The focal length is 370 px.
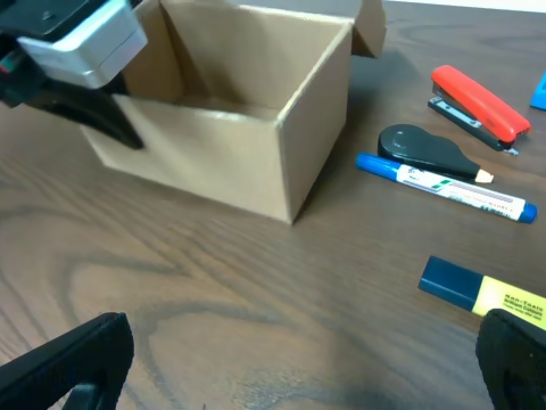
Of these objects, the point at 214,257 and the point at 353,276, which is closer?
the point at 353,276

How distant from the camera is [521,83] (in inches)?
14.35

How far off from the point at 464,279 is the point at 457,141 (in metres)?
0.156

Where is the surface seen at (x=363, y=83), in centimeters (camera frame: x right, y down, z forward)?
(10.3, -13.8, 41.1)

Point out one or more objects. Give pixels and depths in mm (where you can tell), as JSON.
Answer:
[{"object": "red stapler", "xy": [480, 105], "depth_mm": 300}, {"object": "blue pen", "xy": [447, 187], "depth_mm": 272}, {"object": "yellow highlighter", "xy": [531, 313]}, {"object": "container", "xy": [224, 148], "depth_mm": 247}]

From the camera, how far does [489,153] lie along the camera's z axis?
0.305m

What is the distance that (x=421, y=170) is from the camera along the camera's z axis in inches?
11.34

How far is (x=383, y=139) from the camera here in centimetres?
31.2

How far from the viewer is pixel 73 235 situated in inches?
12.79

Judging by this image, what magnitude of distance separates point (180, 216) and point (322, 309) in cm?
14.7

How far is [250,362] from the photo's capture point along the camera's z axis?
0.224m

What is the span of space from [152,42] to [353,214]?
0.816 feet

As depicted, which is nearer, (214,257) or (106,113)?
(106,113)

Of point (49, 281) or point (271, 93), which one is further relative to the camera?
point (271, 93)

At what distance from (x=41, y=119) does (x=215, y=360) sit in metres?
0.406

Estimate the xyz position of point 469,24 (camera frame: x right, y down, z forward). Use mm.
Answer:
(263, -242, 471)

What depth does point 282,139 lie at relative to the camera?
21.6cm

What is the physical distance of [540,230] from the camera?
24.6cm
